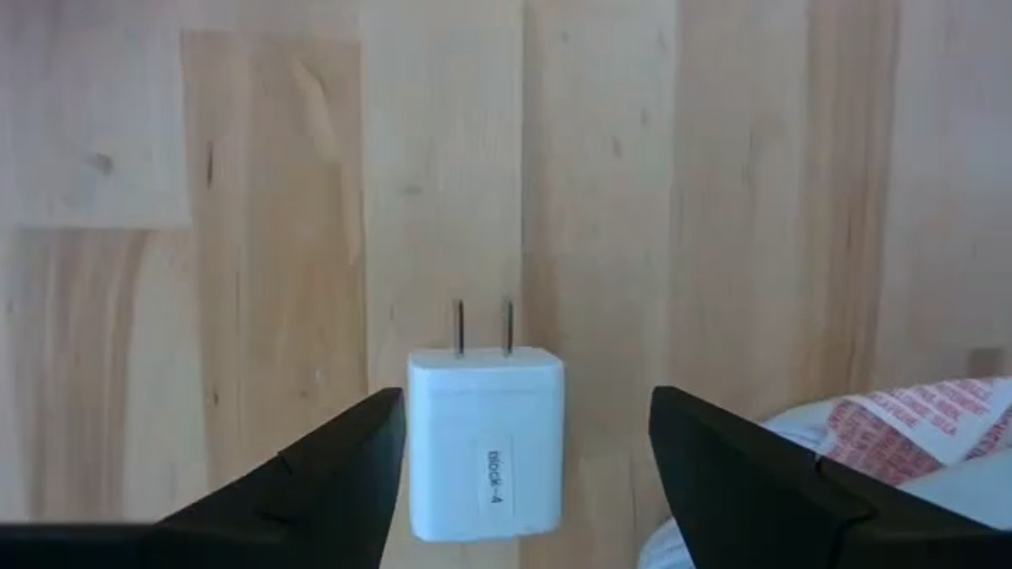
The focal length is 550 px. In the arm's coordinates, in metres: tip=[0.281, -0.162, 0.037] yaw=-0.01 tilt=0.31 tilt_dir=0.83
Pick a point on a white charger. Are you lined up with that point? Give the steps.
White charger: at (486, 391)
Going straight down, the gripper lands at: (505, 380)
Gap right in the picture ≈ -0.004 m
Gap up in the picture ≈ -0.003 m
Picture right, in the arm's axes = (cos(yaw), sin(yaw)) = (cos(-0.01), sin(-0.01)) = (1.000, -0.010)
Picture up, in the arm's axes = (-sin(yaw), cos(yaw)) = (0.010, 1.000)
Move = gap right × picture right + gap up × picture up = -0.004 × (1.000, -0.010) + (-0.003) × (0.010, 1.000) = (-0.004, -0.003) m
Target = tip + move = (0.281, -0.162) + (-0.004, -0.003) = (0.277, -0.165) m
Distance to move = √((-0.004)² + (-0.003)²) = 0.005 m
Lined up (within 0.02 m)? 0.005 < 0.02, so yes
